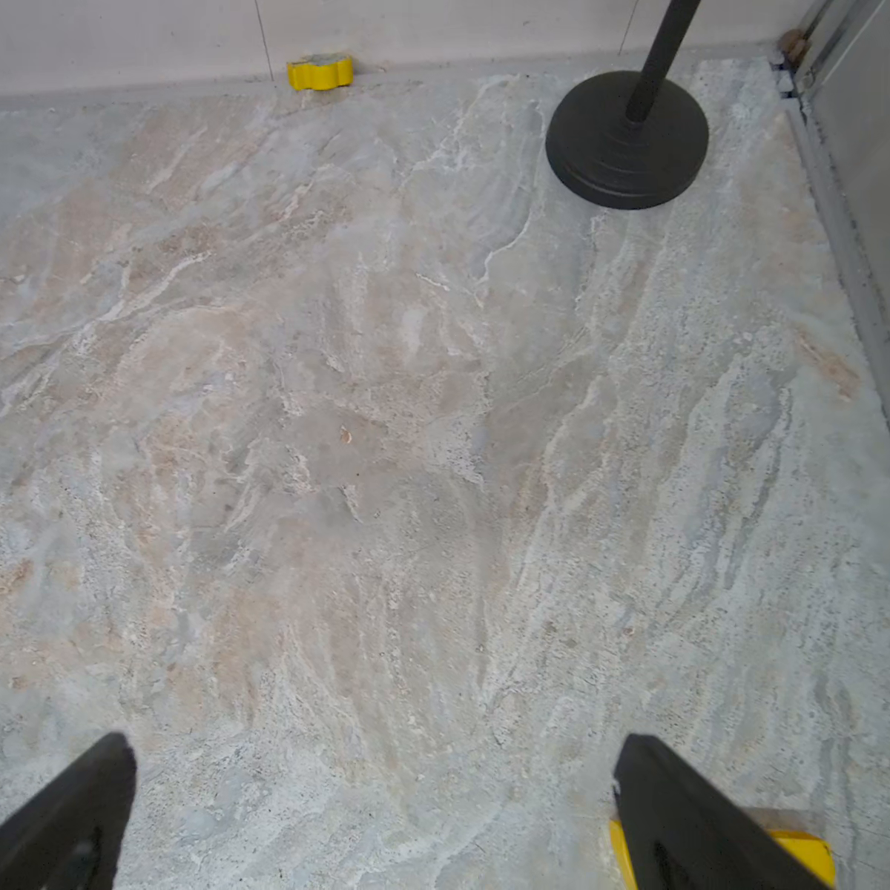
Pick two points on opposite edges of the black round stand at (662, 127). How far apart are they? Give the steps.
Physical size ≈ 10.3 cm
Edges: (613, 72), (699, 169)
Apparent size = √((699 − 613)² + (169 − 72)²) = 130 px
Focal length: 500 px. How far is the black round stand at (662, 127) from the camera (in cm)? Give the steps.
Distance from the camera = focal length × physical size ÷ apparent size = 500 × 10.3 ÷ 130 = 39.6 cm
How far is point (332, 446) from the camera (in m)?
0.334
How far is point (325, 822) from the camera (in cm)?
26.7
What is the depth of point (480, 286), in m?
0.365
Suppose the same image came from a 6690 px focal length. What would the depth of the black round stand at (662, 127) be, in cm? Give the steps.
Distance from the camera = focal length × physical size ÷ apparent size = 6690 × 10.3 ÷ 130 = 530.1 cm
